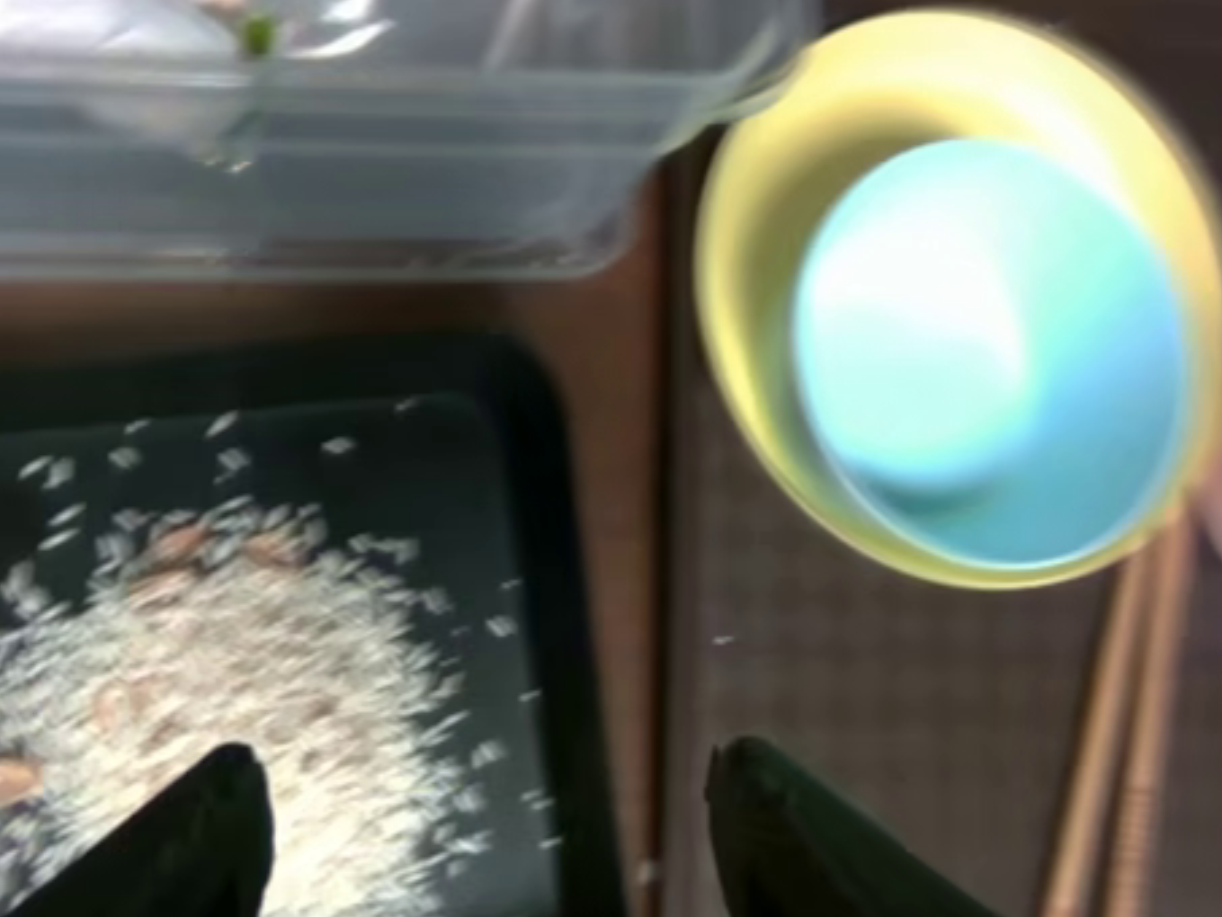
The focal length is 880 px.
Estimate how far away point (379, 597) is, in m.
0.249
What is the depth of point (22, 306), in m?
0.243
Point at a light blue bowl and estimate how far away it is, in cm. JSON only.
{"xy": [988, 303], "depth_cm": 28.9}
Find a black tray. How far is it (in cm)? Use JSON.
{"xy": [454, 478], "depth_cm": 25.8}
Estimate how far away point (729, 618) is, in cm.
26.7
